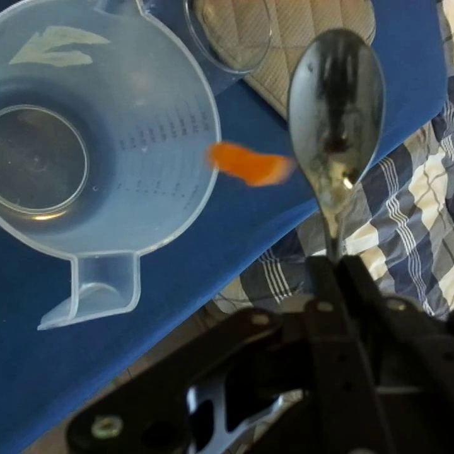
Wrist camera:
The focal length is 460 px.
<question>Before the grasp: does the silver spoon fit within a 6 cm grip aperture? Answer yes or no.</question>
<answer>Yes</answer>
<question>So how long's the silver spoon in cm?</question>
<answer>Approx. 7.4 cm</answer>
<question>Of the silver spoon and the measuring cup, which is a longer way from the camera?</question>
<answer>The measuring cup</answer>
<question>I need the actual distance from the silver spoon @ [337, 113] to the measuring cup @ [142, 208], not the on-screen one. Give it in cm.</question>
<answer>Approx. 17.9 cm</answer>
